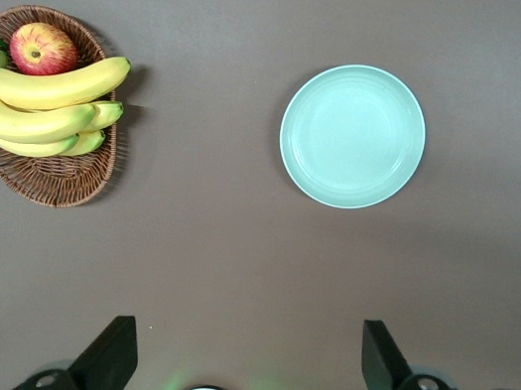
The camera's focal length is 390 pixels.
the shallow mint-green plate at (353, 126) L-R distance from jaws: 123 millimetres right
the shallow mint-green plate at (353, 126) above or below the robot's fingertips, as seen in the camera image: above
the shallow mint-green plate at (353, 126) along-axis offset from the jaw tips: 396 millimetres
